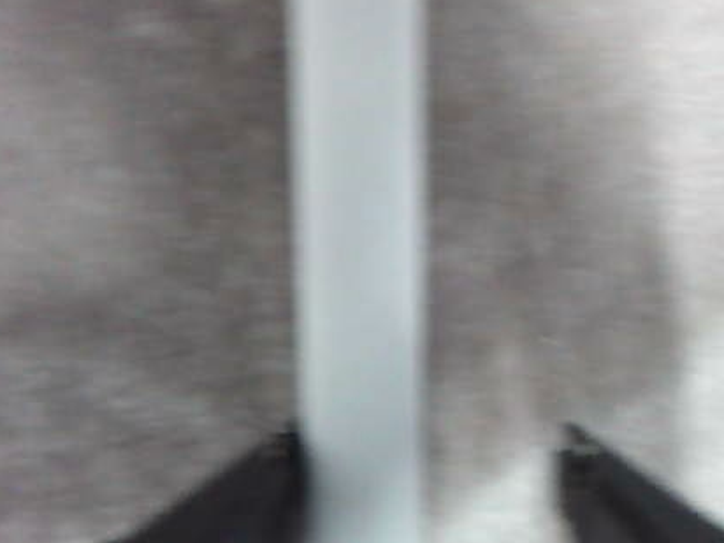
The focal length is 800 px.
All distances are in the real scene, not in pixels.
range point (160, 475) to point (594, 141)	95 mm
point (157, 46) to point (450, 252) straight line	59 mm
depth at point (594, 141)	145 mm
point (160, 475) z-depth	131 mm
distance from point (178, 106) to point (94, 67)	14 mm
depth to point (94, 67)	134 mm
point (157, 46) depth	135 mm
